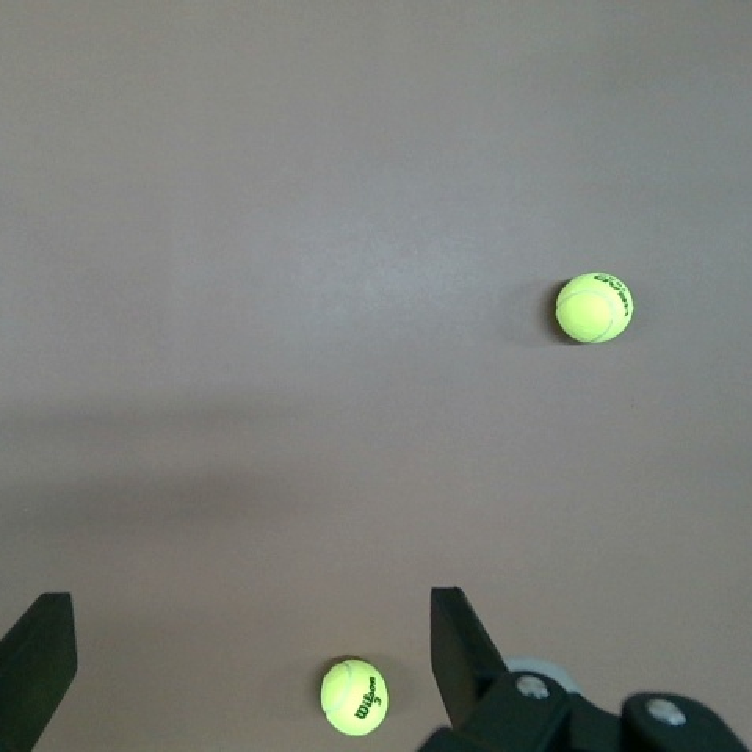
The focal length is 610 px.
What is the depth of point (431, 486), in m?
0.624
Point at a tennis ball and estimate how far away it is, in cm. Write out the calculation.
Position in the image: (354, 690)
Edges: (321, 697), (387, 697)
Span in the image = 387 - 321 = 66 px
Actual span ≈ 6.6 cm
Depth = focal length * actual span / span in the image = 610 * 6.6 / 66 = 61.0 cm
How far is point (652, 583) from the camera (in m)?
0.632
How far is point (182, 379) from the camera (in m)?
0.614
